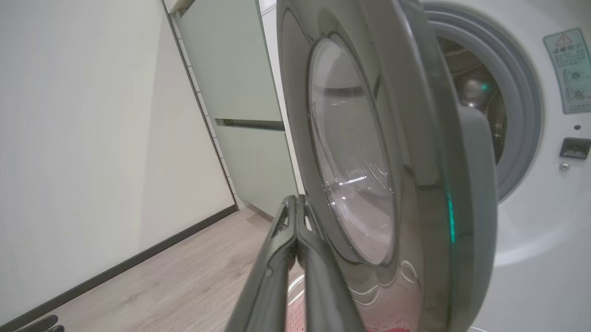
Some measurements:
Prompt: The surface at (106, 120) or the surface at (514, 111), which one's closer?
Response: the surface at (514, 111)

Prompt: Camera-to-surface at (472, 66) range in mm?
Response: 256 millimetres

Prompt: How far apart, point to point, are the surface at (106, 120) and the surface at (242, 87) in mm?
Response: 568 millimetres

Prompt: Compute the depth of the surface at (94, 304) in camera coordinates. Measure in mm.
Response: 835 millimetres

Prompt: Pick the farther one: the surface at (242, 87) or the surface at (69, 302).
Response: the surface at (69, 302)

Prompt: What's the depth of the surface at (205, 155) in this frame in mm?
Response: 1098 millimetres

